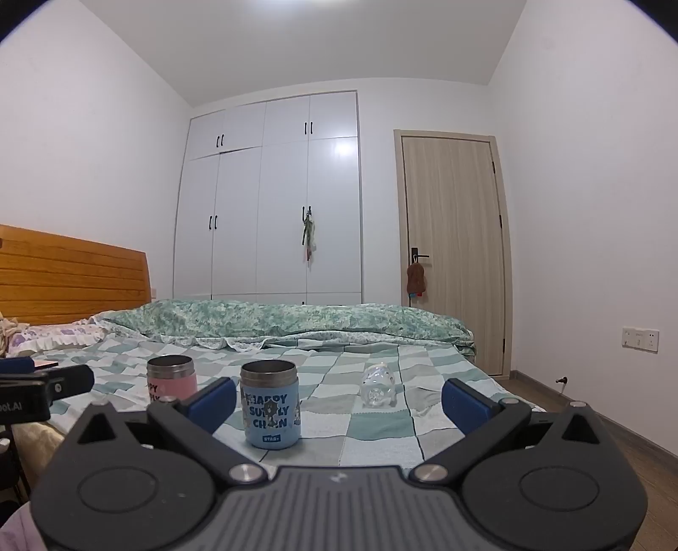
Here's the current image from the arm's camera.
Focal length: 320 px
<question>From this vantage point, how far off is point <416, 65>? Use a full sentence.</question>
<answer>The distance between the lens and point <416, 65> is 2.15 meters.</answer>
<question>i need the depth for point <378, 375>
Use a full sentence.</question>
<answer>Point <378, 375> sits 0.57 meters from the camera.</answer>
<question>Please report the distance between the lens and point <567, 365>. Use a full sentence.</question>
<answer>The distance from the camera to point <567, 365> is 1.50 meters.</answer>
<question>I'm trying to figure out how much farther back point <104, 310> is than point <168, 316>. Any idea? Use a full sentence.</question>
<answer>Compared with point <168, 316>, point <104, 310> is farther from the lens by 0.24 meters.</answer>
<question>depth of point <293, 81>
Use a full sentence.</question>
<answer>Measured from the camera, point <293, 81> is 2.41 meters away.</answer>
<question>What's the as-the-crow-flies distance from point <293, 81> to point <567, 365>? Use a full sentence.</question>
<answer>The distance of point <293, 81> from point <567, 365> is about 3.20 meters.</answer>
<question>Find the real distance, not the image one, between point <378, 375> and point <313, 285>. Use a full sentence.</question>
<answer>The straight-line distance between point <378, 375> and point <313, 285> is 1.92 meters.</answer>
